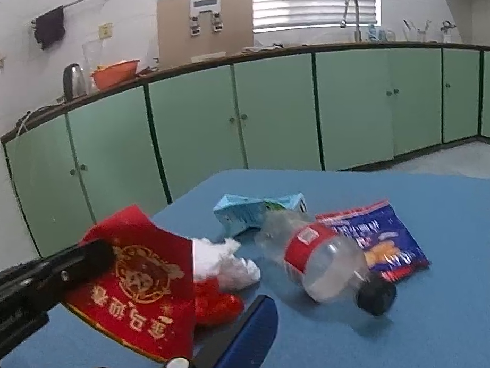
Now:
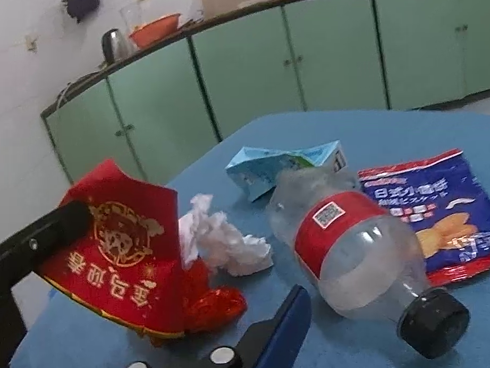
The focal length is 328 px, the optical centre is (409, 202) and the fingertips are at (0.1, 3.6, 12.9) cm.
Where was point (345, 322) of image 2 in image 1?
[317, 307]
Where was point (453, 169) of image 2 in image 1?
[383, 214]
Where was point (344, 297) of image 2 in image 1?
[319, 290]
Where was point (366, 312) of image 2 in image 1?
[332, 299]
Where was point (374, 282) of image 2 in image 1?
[338, 281]
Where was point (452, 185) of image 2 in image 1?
[382, 224]
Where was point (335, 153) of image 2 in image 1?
[300, 201]
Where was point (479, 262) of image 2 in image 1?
[402, 269]
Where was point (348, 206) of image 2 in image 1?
[320, 231]
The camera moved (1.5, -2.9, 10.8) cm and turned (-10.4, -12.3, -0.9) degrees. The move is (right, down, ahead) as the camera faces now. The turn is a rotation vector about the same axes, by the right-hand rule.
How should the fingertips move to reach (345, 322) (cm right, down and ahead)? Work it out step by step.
In image 1: (317, 307)
Lens distortion: small
Without the rotation = (317, 307) rotated by (10.4, 12.3, 0.9) degrees = (391, 241)
Parallax in y = 241 − 322 = -81 px
Pixels from centre = 241 − 202 = 39 px
Depth = (focal length × move down − pixels from centre × move ahead) / parallax = (328 × (-2.9) − 39 × 10.8) / (-81) = (-951.2 − 421.2) / (-81) = -1372.4 / (-81) = 16.9 cm
Right of the camera ≈ -3.5 cm
Down from the camera ≈ 6.6 cm
From the fingertips = (right, down, depth) − fingertips = (-3.5, 6.6, 16.9) − (0.1, 3.6, 12.9) = (-3.6, 3.0, 4.0) cm
Would closing now pinch that exact spot? no
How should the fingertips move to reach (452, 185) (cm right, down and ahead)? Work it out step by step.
In image 1: (382, 224)
Lens distortion: small
Without the rotation = (382, 224) rotated by (10.4, 12.3, 0.9) degrees = (453, 164)
Parallax in y = 164 − 185 = -21 px
Pixels from centre = 164 − 202 = -38 px
Depth = (focal length × move down − pixels from centre × move ahead) / parallax = (328 × (-2.9) − (-38) × 10.8) / (-21) = (-951.2 − (-410.4)) / (-21) = -540.8 / (-21) = 25.8 cm
Right of the camera = (x − centre x) × depth / focal length = (452 − 409) × 25.8 / 328 = 3.4 cm
Down from the camera = (y − centre y) × depth / focal length = (185 − 202) × 25.8 / 328 = -1.3 cm
From the fingertips = (right, down, depth) − fingertips = (3.4, -1.3, 25.8) − (0.1, 3.6, 12.9) = (3.3, -4.9, 12.9) cm
Would closing now pinch that exact spot? no
